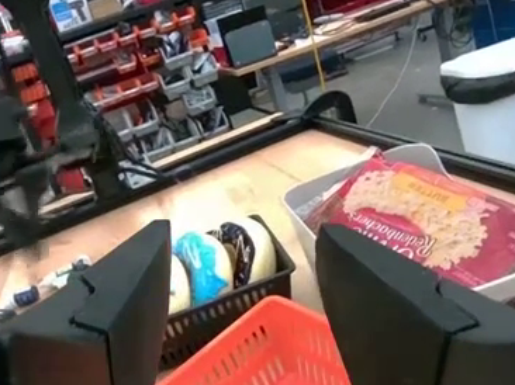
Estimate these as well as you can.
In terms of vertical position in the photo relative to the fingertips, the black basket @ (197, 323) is further down.
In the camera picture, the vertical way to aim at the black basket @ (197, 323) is down.
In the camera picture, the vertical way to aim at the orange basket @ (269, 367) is down.
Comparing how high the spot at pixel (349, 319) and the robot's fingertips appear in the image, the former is lower.
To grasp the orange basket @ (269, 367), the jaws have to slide right.
